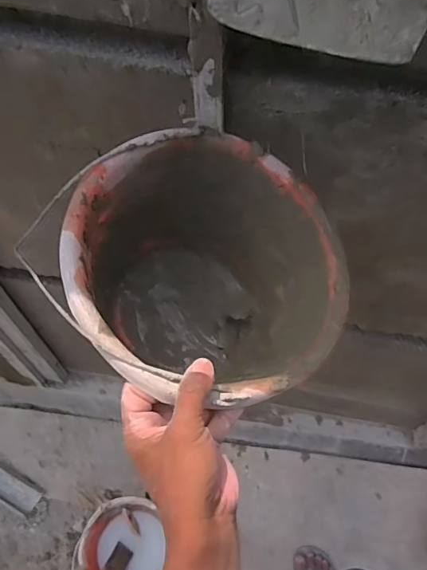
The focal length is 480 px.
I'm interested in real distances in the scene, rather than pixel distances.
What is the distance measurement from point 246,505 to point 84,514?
0.456 metres

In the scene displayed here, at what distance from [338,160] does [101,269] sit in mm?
283

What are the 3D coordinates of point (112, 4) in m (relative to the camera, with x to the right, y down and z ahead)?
(-0.083, -0.231, 0.445)

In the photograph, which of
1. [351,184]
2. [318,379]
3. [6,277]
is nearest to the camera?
[351,184]

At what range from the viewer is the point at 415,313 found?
72.8cm

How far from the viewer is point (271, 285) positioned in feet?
1.714

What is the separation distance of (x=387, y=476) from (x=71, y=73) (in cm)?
115.3

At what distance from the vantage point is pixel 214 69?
45.6 cm

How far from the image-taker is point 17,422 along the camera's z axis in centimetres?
132.9

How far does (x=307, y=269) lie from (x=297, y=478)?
949 mm

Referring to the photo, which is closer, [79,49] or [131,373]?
[131,373]

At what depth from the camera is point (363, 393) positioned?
3.444 ft

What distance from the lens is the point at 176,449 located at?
0.311 meters

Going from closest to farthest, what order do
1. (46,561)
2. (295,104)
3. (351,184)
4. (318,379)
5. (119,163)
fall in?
(119,163)
(295,104)
(351,184)
(318,379)
(46,561)

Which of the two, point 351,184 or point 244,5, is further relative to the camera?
point 351,184

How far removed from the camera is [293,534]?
3.964ft

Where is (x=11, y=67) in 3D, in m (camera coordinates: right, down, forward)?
(-0.198, -0.211, 0.524)

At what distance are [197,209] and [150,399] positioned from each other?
0.768 feet

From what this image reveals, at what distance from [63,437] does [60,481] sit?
12.4 cm

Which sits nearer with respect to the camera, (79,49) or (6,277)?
(79,49)

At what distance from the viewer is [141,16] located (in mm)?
447

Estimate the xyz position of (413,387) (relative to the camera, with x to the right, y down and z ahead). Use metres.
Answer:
(0.427, 0.219, 0.980)

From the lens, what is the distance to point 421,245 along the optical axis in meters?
0.605
